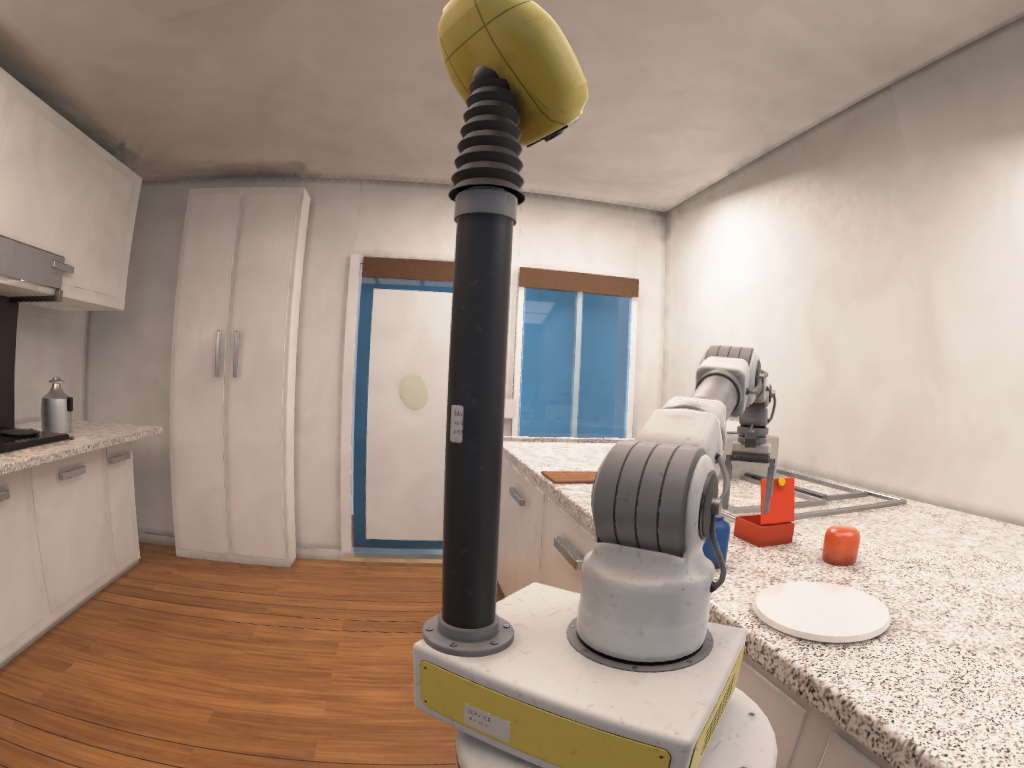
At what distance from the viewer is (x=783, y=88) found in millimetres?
1910

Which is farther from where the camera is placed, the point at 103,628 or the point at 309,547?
the point at 309,547

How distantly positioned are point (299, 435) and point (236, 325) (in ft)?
2.826

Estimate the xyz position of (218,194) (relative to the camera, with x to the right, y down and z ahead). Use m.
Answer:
(-1.960, -1.265, 3.029)

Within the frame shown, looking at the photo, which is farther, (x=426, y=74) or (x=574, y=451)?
(x=574, y=451)

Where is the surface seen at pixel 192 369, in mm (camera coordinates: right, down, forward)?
(-2075, -94, 3032)

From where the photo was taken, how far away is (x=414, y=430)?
3508 mm

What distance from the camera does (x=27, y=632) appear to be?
152.1 centimetres

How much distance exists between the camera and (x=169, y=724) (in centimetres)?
139.3

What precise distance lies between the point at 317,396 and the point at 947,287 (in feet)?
11.671

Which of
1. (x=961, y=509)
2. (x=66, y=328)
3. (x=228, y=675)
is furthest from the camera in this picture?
(x=66, y=328)

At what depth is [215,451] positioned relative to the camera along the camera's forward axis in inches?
120.95

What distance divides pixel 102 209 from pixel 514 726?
3.345 m

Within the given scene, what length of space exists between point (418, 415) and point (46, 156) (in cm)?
276.3

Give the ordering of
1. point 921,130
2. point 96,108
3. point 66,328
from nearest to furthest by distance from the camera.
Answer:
point 921,130 < point 96,108 < point 66,328

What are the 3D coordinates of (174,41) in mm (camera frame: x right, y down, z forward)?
(-1416, -1437, 1590)

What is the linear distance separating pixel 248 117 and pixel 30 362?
2.080m

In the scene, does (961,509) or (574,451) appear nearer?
(961,509)

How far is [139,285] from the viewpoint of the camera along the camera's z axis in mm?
3160

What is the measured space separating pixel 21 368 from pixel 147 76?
1.948 meters

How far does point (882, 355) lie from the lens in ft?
6.068

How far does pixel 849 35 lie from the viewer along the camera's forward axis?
1415mm

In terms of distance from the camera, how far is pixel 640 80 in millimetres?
2060
